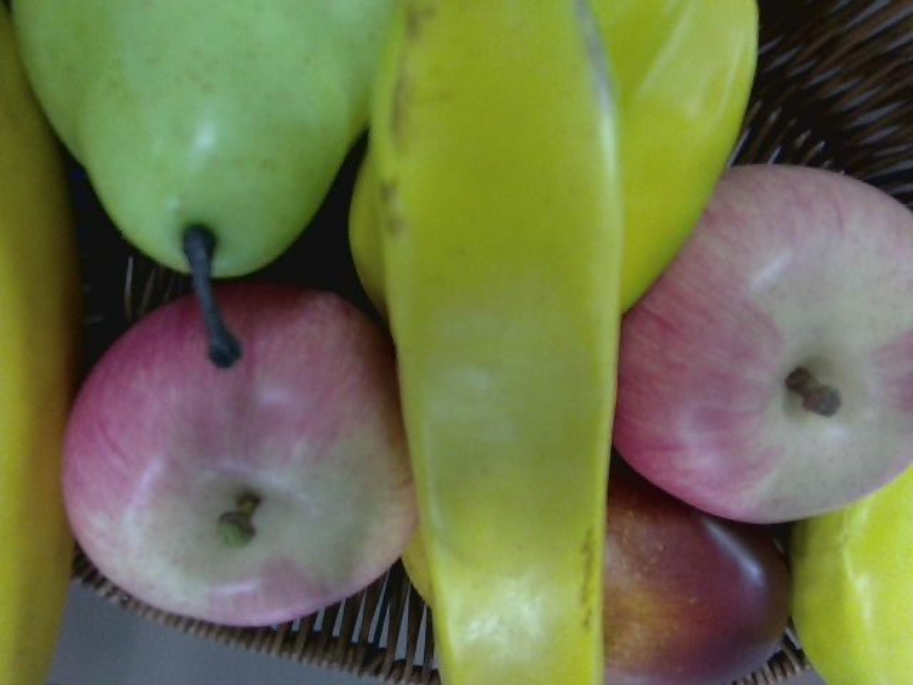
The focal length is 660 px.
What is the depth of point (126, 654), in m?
0.252
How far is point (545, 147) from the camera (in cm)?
7.7
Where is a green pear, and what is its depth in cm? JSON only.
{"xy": [214, 114], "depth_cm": 9.3}
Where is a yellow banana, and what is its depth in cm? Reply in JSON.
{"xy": [500, 196], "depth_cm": 8.0}
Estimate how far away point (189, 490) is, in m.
0.132
